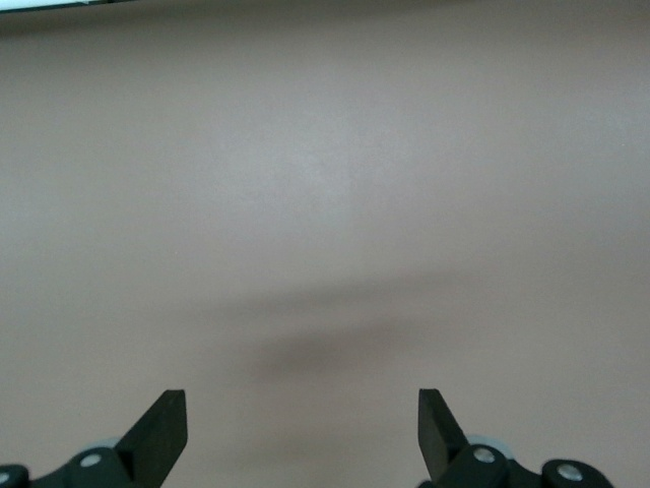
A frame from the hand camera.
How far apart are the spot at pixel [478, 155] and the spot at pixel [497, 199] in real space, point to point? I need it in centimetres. 7.2 centimetres.
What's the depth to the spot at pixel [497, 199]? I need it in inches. 23.0 inches.
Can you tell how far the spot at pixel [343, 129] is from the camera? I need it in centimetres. 57.1 centimetres.
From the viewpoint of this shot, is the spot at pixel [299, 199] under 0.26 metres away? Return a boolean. False
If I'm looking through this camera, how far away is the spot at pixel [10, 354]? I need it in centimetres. 58.6 centimetres.
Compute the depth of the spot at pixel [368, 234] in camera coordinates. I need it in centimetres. 58.5 centimetres.
